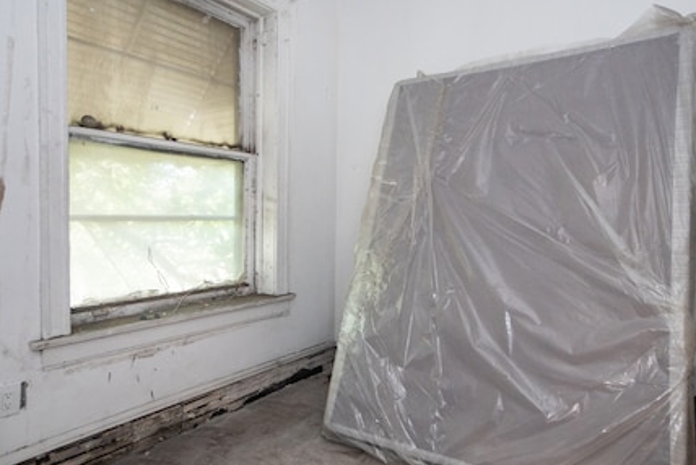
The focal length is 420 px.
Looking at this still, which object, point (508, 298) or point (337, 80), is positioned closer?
point (508, 298)

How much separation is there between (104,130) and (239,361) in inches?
44.2

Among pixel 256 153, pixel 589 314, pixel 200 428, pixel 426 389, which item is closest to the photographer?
pixel 589 314

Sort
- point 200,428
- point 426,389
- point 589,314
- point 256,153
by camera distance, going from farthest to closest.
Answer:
point 256,153, point 200,428, point 426,389, point 589,314

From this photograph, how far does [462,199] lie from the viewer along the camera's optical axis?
5.04 ft

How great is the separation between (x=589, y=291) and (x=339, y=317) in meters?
1.50

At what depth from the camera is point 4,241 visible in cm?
136

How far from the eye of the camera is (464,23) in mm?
1975

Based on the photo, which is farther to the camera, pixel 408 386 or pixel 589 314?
pixel 408 386

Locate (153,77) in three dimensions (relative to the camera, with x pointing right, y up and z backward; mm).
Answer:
(-821, 670, -1874)

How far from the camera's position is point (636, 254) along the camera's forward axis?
46.4 inches

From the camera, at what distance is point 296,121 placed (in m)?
2.21

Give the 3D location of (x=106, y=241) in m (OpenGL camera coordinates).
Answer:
(-0.93, -0.03, -1.73)

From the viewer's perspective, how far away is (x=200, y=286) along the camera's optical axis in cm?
202

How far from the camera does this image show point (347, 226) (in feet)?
7.99

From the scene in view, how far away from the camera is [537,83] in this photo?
1487 millimetres

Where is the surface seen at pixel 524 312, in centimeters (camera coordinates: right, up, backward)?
(59, -27, -132)

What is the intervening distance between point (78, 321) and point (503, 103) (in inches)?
70.1

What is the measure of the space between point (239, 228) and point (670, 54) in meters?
1.94

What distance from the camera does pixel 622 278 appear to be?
3.91 feet

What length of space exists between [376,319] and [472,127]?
845 millimetres

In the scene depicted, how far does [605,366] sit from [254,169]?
175 cm

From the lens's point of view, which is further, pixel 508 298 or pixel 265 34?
pixel 265 34
